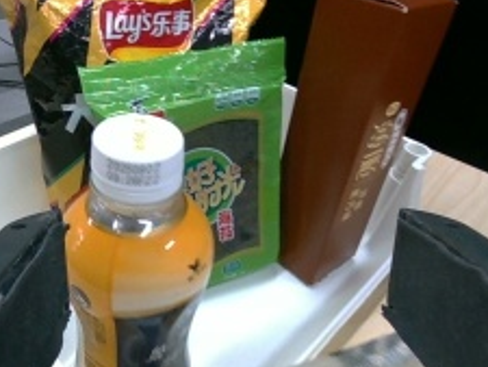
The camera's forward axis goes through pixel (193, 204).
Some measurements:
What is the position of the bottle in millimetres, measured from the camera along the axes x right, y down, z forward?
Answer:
-18, 13, 158
